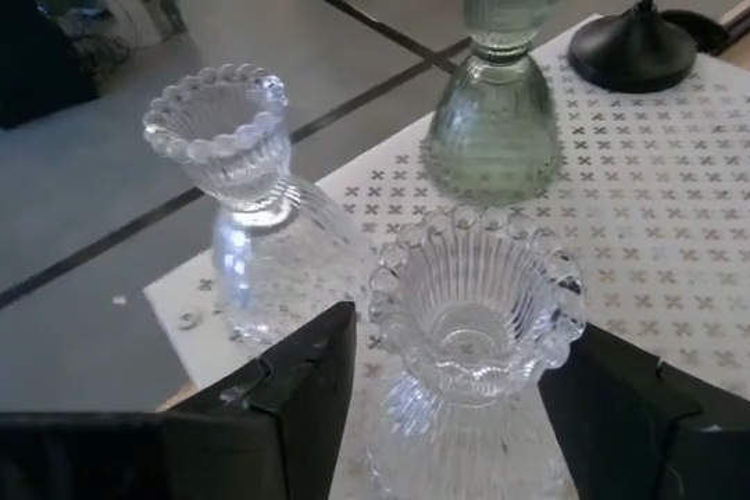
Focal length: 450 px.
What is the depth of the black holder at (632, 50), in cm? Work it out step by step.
Real span ~ 6.3 cm
Edges: (580, 74), (684, 32)
Span in the image = sqrt((684 - 580)**2 + (74 - 32)**2) = 112 px
Depth = focal length * real span / span in the image = 450 * 6.3 / 112 = 25.3 cm
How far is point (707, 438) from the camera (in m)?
0.052
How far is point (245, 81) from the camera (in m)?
0.130
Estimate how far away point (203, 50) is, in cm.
233.4
